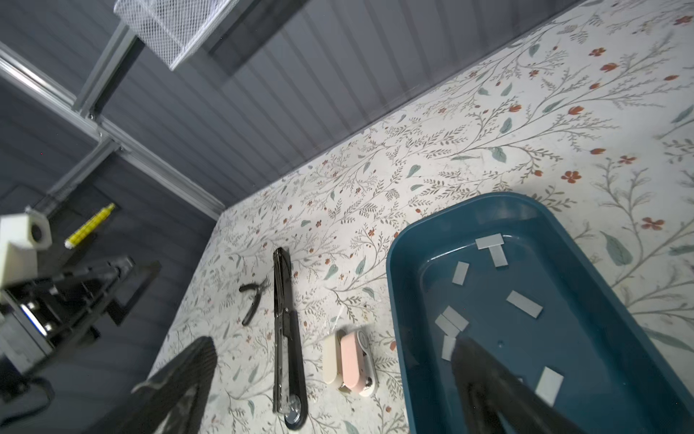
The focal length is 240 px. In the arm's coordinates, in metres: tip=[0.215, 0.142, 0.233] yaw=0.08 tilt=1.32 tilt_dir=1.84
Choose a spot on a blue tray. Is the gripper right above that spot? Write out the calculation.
Blue tray: at (622, 392)
Going straight down, the gripper lands at: (471, 419)
Offset right in the picture ≈ 0.111 m
Offset up in the picture ≈ 0.006 m
Picture right, in the arm's axes = (cos(yaw), sin(yaw)) = (cos(0.08), sin(0.08)) = (0.997, 0.080)
Picture up, in the arm's axes = (-sin(yaw), cos(yaw)) = (-0.080, 0.997)
Move = offset right × picture right + offset up × picture up = 0.111 × (0.997, 0.080) + 0.006 × (-0.080, 0.997) = (0.110, 0.015) m
Goal = tip + move = (0.215, 0.142) + (0.110, 0.015) = (0.325, 0.157) m
Distance to move = √(0.110² + 0.015²) = 0.111 m
Lined up (within 0.02 m)? 0.111 ≥ 0.02, so no
